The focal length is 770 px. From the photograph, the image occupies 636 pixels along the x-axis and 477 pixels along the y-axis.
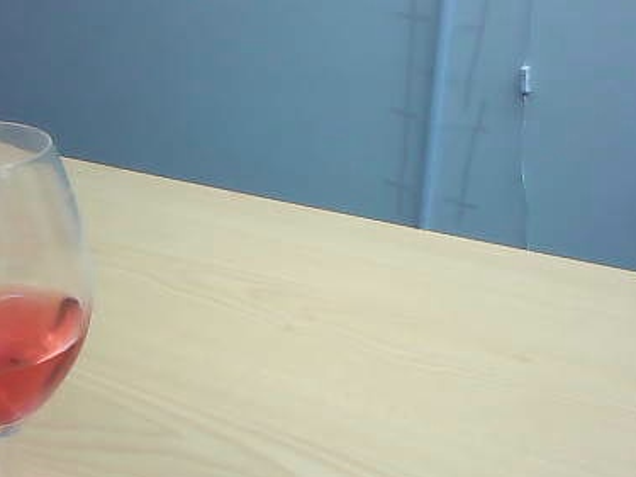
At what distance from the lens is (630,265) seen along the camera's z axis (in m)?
1.83

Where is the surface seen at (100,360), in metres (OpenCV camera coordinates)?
(-0.143, 0.080, 0.508)

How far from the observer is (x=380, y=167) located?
203.2 centimetres

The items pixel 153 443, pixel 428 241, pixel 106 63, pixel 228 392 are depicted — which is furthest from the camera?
pixel 106 63

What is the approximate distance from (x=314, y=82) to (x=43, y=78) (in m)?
0.92

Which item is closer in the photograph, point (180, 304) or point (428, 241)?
point (180, 304)

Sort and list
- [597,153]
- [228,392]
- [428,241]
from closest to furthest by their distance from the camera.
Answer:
[228,392], [428,241], [597,153]

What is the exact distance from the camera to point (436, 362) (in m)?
0.52

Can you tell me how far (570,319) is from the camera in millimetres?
577

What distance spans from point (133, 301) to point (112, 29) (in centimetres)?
181.3

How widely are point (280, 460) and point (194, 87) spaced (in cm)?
187.6

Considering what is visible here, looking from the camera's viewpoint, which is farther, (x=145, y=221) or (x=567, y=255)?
(x=567, y=255)

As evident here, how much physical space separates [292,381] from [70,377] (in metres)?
0.14

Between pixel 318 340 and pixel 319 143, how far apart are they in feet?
5.19

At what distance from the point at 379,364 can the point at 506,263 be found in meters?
0.20

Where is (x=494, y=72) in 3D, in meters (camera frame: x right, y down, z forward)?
(0.412, -0.388, 1.813)

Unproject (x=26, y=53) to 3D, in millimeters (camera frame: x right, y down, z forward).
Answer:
(-885, -560, 2393)

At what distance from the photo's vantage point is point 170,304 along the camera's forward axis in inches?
22.96

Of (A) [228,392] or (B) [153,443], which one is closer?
(B) [153,443]

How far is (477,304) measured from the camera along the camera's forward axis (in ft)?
1.95

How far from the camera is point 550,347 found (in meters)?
0.54

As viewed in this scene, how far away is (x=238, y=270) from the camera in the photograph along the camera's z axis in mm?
640

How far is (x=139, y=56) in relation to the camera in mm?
2221
